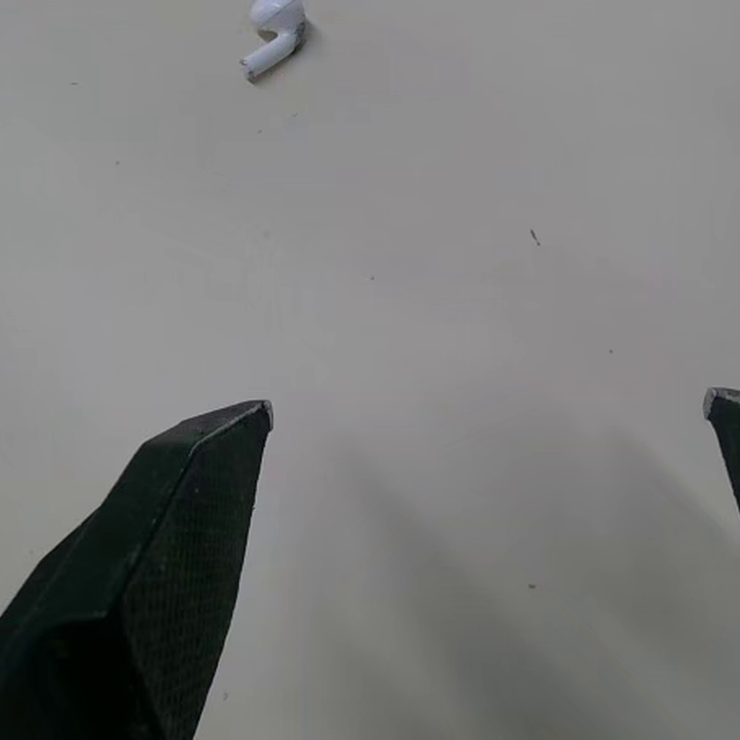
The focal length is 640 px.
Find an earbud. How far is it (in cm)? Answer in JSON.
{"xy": [272, 26], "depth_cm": 19.6}
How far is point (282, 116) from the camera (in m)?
0.189
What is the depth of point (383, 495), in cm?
13.9
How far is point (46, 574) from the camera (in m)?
0.061
